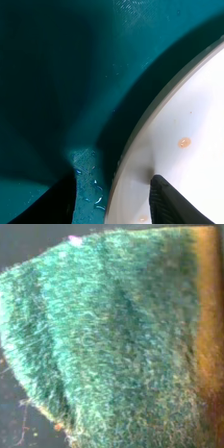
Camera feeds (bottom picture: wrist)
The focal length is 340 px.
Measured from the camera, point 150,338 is 7.9 centimeters away.
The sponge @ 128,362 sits 8.0 centimeters from the camera.
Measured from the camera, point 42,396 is 8.8 centimeters away.
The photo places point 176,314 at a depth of 7.9 centimeters.
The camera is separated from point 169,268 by 8.0 centimeters.
